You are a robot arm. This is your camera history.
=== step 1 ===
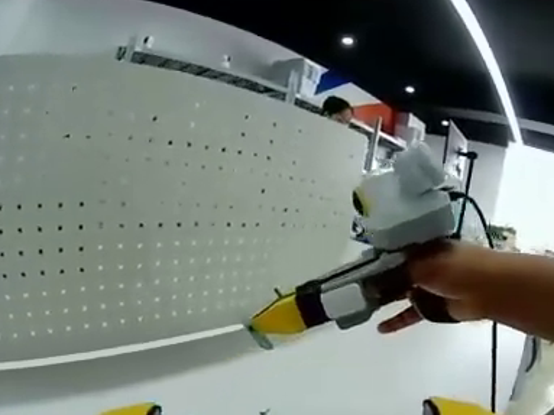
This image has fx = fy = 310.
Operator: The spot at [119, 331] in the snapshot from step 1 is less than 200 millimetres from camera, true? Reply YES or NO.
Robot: NO.
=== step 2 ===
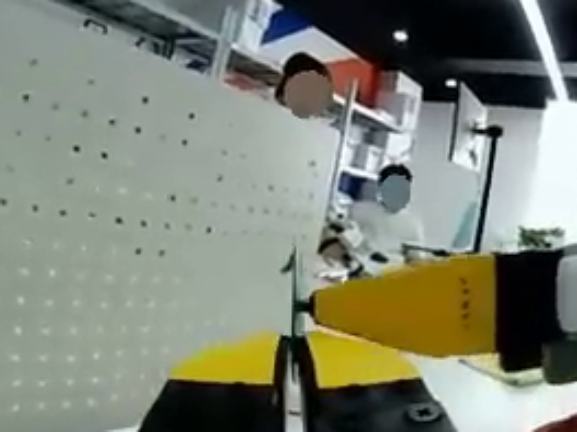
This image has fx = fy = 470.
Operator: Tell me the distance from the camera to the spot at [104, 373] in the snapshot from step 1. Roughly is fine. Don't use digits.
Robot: Two hundred ninety-eight millimetres.
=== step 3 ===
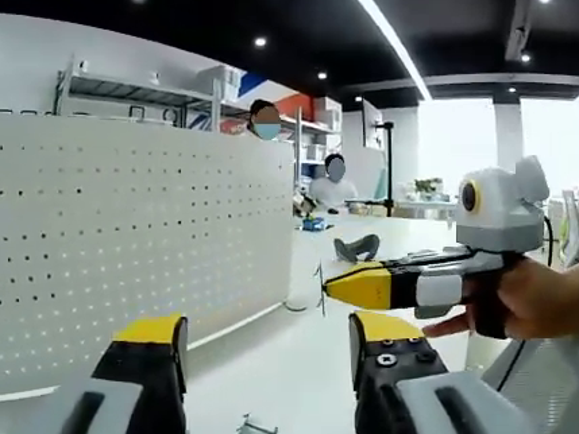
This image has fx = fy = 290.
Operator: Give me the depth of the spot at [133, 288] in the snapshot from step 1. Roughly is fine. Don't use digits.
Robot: Three hundred fifty-five millimetres.
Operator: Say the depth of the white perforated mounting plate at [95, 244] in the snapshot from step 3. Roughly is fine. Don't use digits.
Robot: Three hundred one millimetres.
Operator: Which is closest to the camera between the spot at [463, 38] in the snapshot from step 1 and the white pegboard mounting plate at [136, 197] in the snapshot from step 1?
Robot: The white pegboard mounting plate at [136, 197] in the snapshot from step 1.
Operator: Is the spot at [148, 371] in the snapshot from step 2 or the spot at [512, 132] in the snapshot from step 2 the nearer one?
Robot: The spot at [148, 371] in the snapshot from step 2.
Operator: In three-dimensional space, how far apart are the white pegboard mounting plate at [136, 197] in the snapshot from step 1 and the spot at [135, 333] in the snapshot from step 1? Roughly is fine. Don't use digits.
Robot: One hundred eighty-five millimetres.
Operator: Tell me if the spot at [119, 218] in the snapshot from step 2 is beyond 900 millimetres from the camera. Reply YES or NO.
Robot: NO.
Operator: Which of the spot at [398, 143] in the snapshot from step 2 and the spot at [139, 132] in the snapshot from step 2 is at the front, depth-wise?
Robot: The spot at [139, 132] in the snapshot from step 2.
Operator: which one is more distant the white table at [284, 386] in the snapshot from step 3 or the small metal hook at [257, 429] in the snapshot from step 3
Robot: The white table.
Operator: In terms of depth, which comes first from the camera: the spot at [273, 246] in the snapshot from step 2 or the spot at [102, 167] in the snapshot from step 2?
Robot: The spot at [102, 167] in the snapshot from step 2.
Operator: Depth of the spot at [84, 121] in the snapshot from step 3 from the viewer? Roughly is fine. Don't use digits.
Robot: Two hundred sixty-six millimetres.
